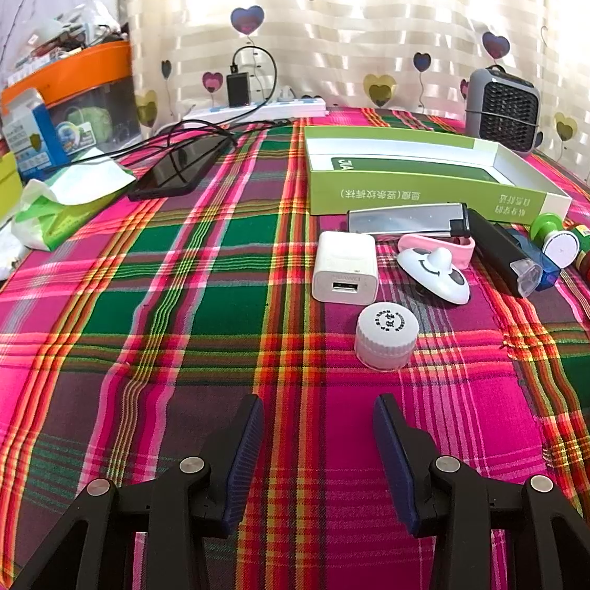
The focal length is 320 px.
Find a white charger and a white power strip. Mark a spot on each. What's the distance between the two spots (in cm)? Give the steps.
White charger: at (345, 277), depth ~ 15.6 cm
White power strip: at (301, 106), depth ~ 46.6 cm
Offset in the image plane ~ 34.6 cm
Depth offset = 46.6 - 15.6 = 31.0 cm
Distance = sqrt(offset in the image plane**2 + depth offset**2) = sqrt(34.6**2 + 31.0**2) = 46.5 cm
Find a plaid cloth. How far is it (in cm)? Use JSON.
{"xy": [123, 343], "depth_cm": 15.0}
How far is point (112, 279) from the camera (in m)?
0.186
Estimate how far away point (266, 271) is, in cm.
18.7
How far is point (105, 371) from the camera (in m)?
0.137
